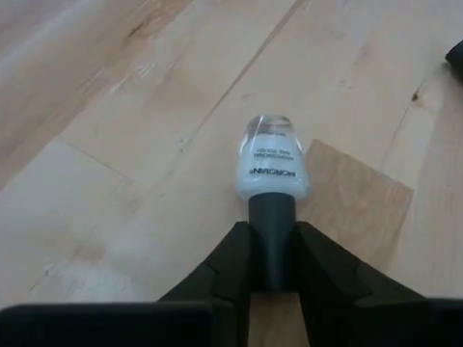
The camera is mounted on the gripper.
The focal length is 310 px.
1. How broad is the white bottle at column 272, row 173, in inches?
0.8 in
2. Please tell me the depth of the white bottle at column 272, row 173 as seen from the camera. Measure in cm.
9.7 cm
